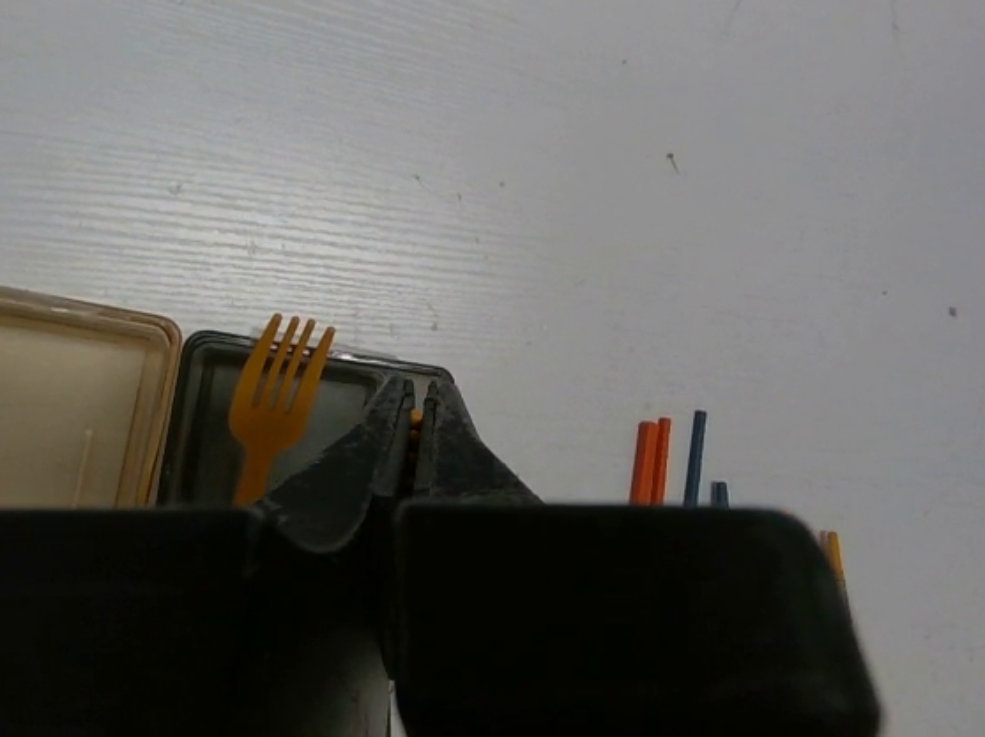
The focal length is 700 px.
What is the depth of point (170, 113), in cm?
24.9
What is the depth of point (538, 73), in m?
0.30
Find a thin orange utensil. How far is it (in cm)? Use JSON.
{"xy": [271, 405], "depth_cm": 20.0}
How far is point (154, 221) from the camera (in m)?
0.25
